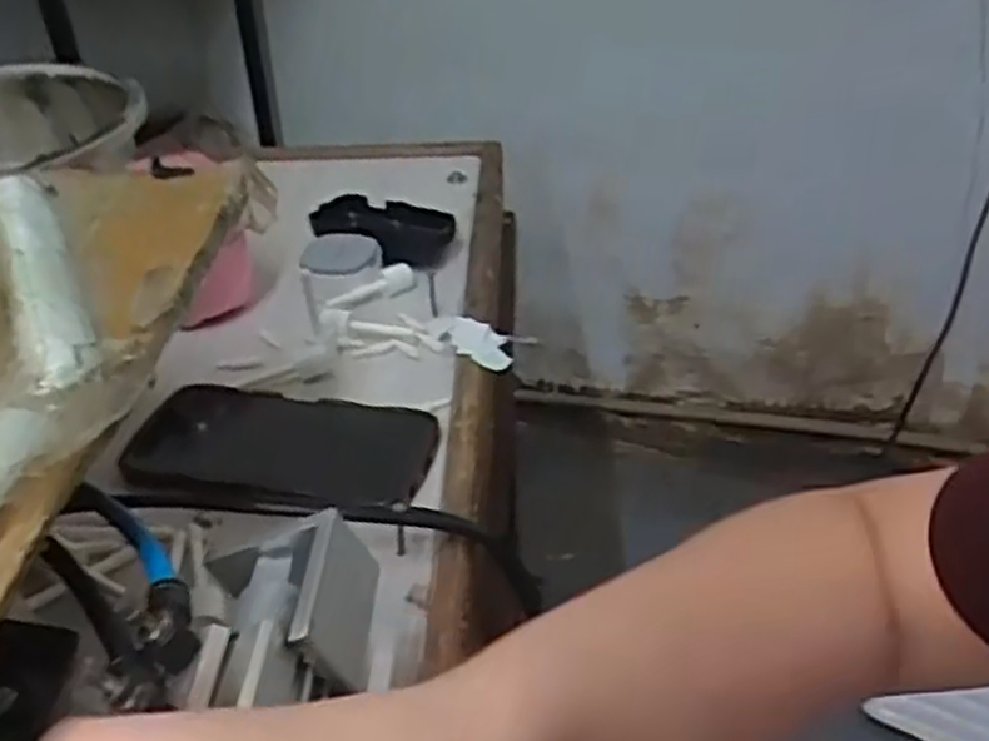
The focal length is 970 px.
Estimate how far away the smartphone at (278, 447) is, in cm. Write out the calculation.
Edge pixels: (135, 433), (430, 469)
True size across the line of sight: about 16.6 cm
Size in the image = sqrt((430 - 135)^2 + (469 - 433)^2) = 297 px
Depth = focal length * true size / size in the image = 970 * 16.6 / 297 = 54.2 cm
